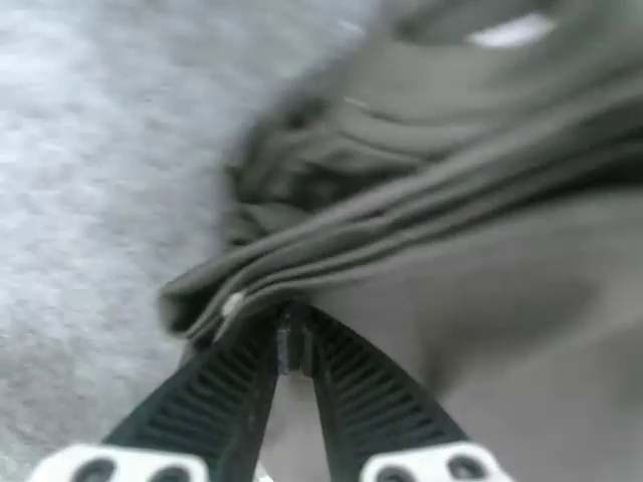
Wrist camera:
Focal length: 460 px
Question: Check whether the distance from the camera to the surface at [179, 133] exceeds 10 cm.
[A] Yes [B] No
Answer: [A]

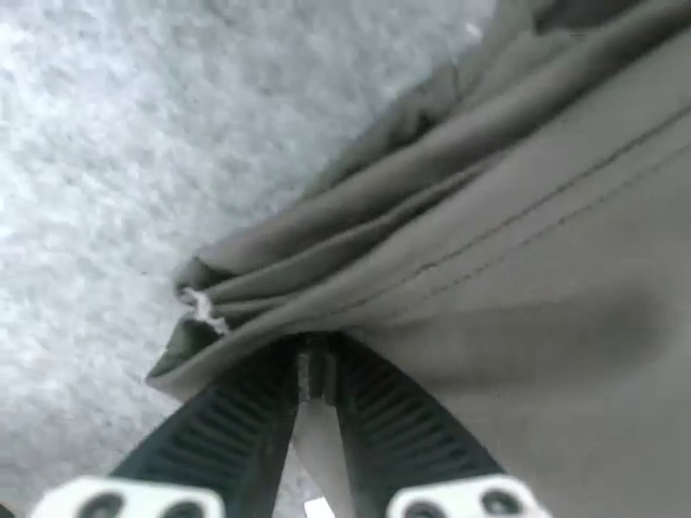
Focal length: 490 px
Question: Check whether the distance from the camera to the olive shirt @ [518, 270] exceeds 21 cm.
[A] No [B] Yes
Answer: [A]

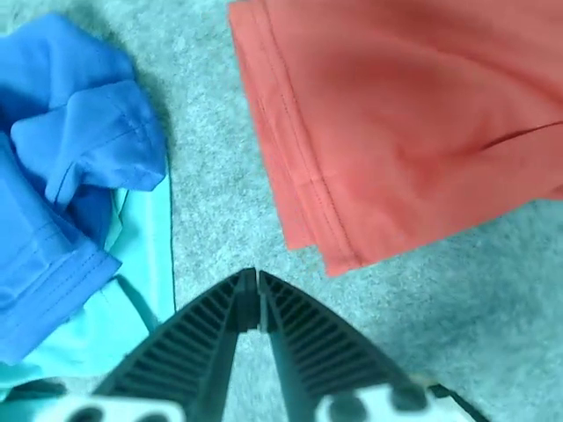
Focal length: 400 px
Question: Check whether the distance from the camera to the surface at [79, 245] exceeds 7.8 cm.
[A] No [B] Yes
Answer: [B]

